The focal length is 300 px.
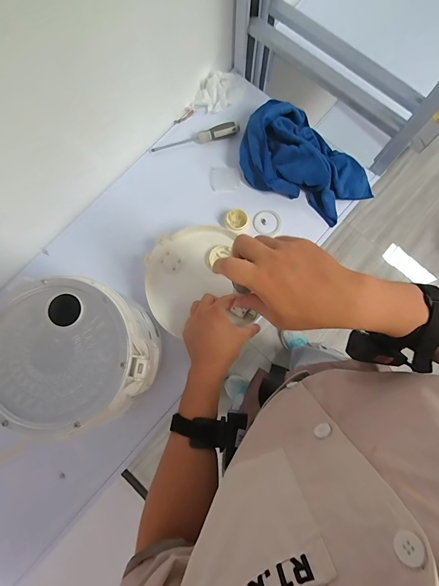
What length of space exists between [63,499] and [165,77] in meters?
0.943

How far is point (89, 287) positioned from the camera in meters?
0.385

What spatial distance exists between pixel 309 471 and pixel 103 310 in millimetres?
287

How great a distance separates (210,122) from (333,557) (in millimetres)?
700

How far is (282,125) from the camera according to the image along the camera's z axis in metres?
0.570

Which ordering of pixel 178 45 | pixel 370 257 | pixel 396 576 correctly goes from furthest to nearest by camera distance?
pixel 370 257 > pixel 178 45 > pixel 396 576

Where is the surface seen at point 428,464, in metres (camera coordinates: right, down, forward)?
(0.138, 0.113, 0.200)

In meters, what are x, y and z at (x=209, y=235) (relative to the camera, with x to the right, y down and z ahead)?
(-0.018, -0.106, 0.559)

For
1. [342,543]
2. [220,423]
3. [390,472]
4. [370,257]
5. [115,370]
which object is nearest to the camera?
[342,543]

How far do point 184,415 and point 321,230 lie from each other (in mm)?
447

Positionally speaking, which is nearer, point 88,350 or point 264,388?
point 88,350

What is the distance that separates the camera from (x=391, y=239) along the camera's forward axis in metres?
1.715

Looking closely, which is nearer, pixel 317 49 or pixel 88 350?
pixel 88 350

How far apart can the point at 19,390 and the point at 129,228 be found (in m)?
0.350

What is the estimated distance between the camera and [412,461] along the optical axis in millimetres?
207

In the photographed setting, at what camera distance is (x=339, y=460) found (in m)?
0.233

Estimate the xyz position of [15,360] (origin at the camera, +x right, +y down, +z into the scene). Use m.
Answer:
(-0.252, 0.083, 0.373)

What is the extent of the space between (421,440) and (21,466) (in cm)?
80.7

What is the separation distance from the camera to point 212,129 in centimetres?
62.8

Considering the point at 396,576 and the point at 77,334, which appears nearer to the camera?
the point at 396,576

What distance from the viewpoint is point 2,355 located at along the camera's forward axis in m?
0.376

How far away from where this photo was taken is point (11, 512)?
0.631 metres

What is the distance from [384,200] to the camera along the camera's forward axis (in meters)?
1.694
